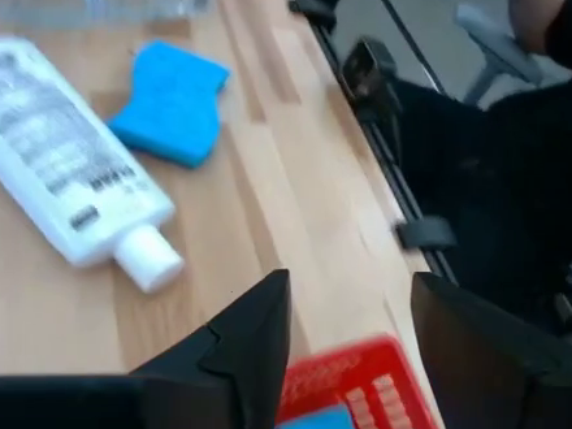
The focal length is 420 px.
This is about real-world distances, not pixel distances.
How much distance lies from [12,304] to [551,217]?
0.754m

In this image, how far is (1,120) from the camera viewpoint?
0.782 ft

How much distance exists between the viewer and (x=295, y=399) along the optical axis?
0.228 m

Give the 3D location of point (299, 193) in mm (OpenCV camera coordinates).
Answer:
(11, -17, 330)

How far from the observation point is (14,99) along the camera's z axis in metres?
0.246

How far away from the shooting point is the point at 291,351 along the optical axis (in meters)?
0.256

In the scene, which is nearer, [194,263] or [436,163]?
[194,263]

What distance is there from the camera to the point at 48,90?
0.260 m

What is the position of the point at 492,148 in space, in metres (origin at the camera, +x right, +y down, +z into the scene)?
(0.393, -0.125, 0.772)

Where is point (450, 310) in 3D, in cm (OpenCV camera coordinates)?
(3.2, 1.9, 8.0)

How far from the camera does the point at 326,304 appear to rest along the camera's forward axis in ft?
0.928

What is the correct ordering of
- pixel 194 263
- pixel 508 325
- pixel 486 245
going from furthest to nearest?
pixel 486 245
pixel 194 263
pixel 508 325

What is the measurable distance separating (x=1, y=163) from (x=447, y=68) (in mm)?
2603

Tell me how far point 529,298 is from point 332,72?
0.517m

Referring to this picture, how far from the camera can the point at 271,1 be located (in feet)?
1.561

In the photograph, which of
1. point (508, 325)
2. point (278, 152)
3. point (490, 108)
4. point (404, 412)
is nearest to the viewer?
point (508, 325)

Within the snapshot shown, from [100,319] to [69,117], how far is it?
0.386 feet

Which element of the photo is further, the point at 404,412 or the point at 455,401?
the point at 404,412

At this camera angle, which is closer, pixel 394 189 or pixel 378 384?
pixel 378 384

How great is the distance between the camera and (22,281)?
8.99 inches

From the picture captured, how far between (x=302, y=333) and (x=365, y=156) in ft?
0.609

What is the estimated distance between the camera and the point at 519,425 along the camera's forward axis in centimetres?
5.8

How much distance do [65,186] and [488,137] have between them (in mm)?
760
